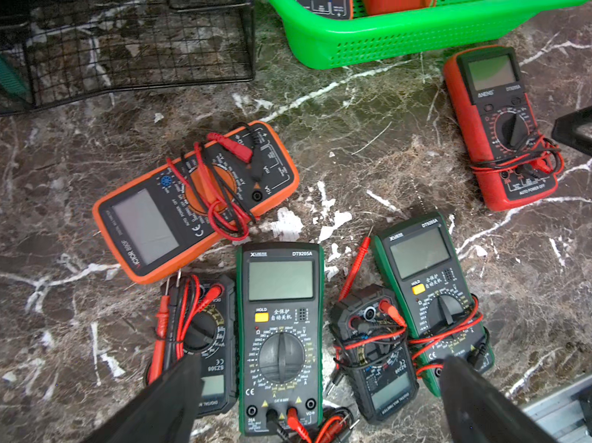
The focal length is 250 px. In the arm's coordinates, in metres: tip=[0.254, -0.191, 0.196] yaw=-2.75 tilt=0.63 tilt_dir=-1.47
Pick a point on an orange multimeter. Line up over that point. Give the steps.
Orange multimeter: at (158, 227)
Spot straight below the gripper: (286, 304)
Gap right in the image: about -0.112 m
Gap up in the image: about 0.066 m
Image right, in the arm's axes = (cos(yaw), sin(yaw)) = (cos(-2.75), sin(-2.75)) = (-0.924, -0.382)
Image up, in the arm's axes = (-sin(yaw), cos(yaw)) = (0.382, -0.924)
Move = gap right * image right + gap up * image up = -0.112 * (-0.924, -0.382) + 0.066 * (0.382, -0.924) = (0.129, -0.018) m
Target = tip + move = (0.254, -0.191) + (0.129, -0.018) = (0.383, -0.209) m
Distance to move = sqrt(0.129^2 + (-0.018)^2) = 0.130 m
Lined up already (within 0.02 m)? 0.130 >= 0.02, so no
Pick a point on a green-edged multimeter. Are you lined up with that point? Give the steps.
Green-edged multimeter: at (279, 268)
Spot straight below the gripper: (286, 304)
Gap right in the image: about -0.007 m
Gap up in the image: about 0.032 m
Image right, in the arm's axes = (cos(yaw), sin(yaw)) = (cos(-2.75), sin(-2.75)) = (-0.924, -0.382)
Image up, in the arm's axes = (-sin(yaw), cos(yaw)) = (0.382, -0.924)
Move = gap right * image right + gap up * image up = -0.007 * (-0.924, -0.382) + 0.032 * (0.382, -0.924) = (0.019, -0.027) m
Target = tip + move = (0.254, -0.191) + (0.019, -0.027) = (0.273, -0.218) m
Distance to move = sqrt(0.019^2 + (-0.027)^2) = 0.033 m
Lined up (within 0.02 m)? 0.033 >= 0.02, so no
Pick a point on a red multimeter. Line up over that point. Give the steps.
Red multimeter: at (516, 159)
Spot straight below the gripper: (286, 304)
Gap right in the image: about 0.256 m
Gap up in the image: about 0.146 m
Image right, in the arm's axes = (cos(yaw), sin(yaw)) = (cos(-2.75), sin(-2.75)) = (-0.924, -0.382)
Image up, in the arm's axes = (-sin(yaw), cos(yaw)) = (0.382, -0.924)
Move = gap right * image right + gap up * image up = 0.256 * (-0.924, -0.382) + 0.146 * (0.382, -0.924) = (-0.181, -0.233) m
Target = tip + move = (0.254, -0.191) + (-0.181, -0.233) = (0.073, -0.424) m
Distance to move = sqrt((-0.181)^2 + (-0.233)^2) = 0.295 m
Lined up already (within 0.02 m)? 0.295 >= 0.02, so no
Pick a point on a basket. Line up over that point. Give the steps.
Basket: at (82, 49)
Spot straight below the gripper: (286, 304)
Gap right in the image: about -0.211 m
Gap up in the image: about 0.242 m
Image right, in the arm's axes = (cos(yaw), sin(yaw)) = (cos(-2.75), sin(-2.75)) = (-0.924, -0.382)
Image up, in the arm's axes = (-sin(yaw), cos(yaw)) = (0.382, -0.924)
Move = gap right * image right + gap up * image up = -0.211 * (-0.924, -0.382) + 0.242 * (0.382, -0.924) = (0.287, -0.143) m
Target = tip + move = (0.254, -0.191) + (0.287, -0.143) = (0.541, -0.334) m
Distance to move = sqrt(0.287^2 + (-0.143)^2) = 0.321 m
Lined up already (within 0.02 m)? 0.321 >= 0.02, so no
